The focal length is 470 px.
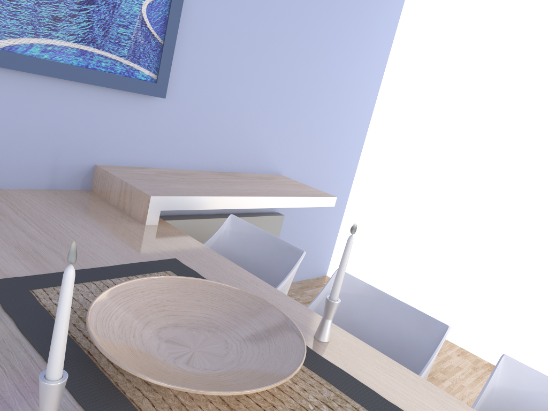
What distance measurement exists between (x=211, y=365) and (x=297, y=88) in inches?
87.0

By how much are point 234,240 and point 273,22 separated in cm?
131

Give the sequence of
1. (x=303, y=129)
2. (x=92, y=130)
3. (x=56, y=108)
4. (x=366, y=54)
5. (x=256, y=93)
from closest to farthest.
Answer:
(x=56, y=108), (x=92, y=130), (x=256, y=93), (x=303, y=129), (x=366, y=54)

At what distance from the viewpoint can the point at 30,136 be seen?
1911 mm

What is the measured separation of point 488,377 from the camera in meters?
2.91

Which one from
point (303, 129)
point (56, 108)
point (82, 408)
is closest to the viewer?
point (82, 408)

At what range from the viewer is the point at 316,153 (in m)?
3.32

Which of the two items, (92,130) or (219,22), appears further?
(219,22)

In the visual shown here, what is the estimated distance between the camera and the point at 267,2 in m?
2.56

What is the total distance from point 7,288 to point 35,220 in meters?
0.53

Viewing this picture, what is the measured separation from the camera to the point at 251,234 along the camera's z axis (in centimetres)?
205

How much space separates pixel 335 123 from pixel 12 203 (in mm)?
2203

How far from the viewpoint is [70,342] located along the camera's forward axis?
103 cm

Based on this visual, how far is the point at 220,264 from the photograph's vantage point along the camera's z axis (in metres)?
1.69

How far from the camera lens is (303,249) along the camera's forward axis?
11.8ft

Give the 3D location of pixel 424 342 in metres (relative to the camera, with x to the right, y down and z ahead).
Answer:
(0.48, 0.43, 1.50)

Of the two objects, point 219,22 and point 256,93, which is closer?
point 219,22

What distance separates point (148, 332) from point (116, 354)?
18cm

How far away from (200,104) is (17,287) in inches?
58.6

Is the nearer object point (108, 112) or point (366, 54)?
point (108, 112)

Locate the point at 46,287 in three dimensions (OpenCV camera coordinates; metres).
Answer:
(-0.59, 0.21, 1.23)

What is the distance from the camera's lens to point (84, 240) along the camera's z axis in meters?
1.60

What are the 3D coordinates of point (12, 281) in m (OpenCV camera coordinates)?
(-0.67, 0.19, 1.22)
